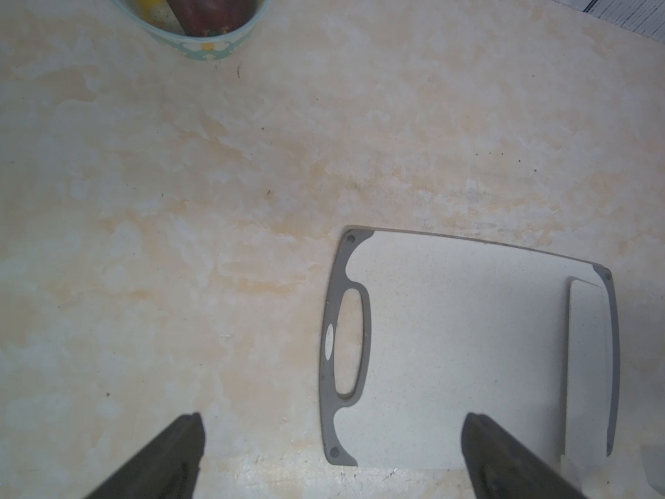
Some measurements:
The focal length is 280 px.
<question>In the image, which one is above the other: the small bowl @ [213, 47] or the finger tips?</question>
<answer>the small bowl @ [213, 47]</answer>
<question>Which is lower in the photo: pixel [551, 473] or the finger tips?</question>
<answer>pixel [551, 473]</answer>
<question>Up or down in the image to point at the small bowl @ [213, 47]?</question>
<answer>up</answer>
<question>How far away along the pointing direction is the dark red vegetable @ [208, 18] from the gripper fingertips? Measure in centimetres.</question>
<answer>18</answer>
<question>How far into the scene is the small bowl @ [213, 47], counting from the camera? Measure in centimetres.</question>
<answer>21</answer>
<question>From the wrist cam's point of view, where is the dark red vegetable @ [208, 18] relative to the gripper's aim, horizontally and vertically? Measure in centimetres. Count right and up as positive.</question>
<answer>-8, +14</answer>
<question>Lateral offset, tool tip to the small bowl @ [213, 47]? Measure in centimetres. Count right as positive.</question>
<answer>-8</answer>
